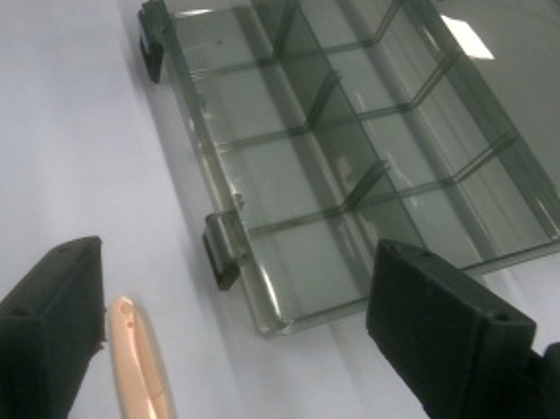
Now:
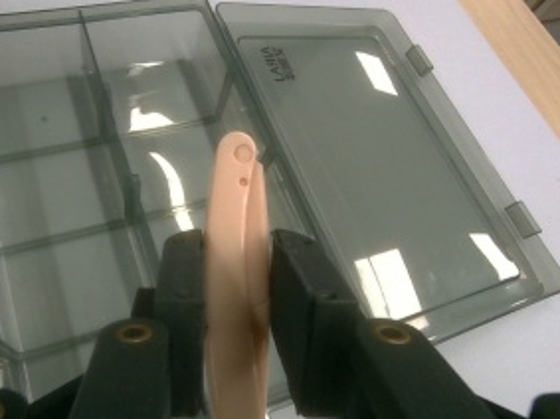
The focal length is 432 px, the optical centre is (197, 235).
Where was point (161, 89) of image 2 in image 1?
[325, 14]
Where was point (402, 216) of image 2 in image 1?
out of view
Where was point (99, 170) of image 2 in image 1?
[274, 86]
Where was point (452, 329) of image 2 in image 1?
out of view
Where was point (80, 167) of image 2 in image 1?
[256, 82]
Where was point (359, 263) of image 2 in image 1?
hidden
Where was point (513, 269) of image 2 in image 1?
out of view
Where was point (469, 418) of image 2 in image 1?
on the gripper
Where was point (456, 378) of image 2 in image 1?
on the gripper
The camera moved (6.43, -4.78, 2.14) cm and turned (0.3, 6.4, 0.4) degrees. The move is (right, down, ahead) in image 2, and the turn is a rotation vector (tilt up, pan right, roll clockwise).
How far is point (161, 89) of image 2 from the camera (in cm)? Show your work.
Same point in image 1: (325, 14)
Lens distortion: small
Without the rotation = (325, 14) rotated by (-0.3, -6.4, -0.4) degrees = (272, 22)
Disparity in x = 272 - 161 = 111 px
Pixels from centre = 272 - 197 = 75 px
Depth = (focal length * move right - pixels from centre * move ahead) / disparity = (432 * 6.43 - 75 * 2.14) / 111 = (2777.76 - 160.5) / 111 = 2617.26 / 111 = 23.6 cm
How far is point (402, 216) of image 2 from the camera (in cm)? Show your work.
Same point in image 1: out of view, so can't triangulate
Depth by eye ~ 23.7 cm
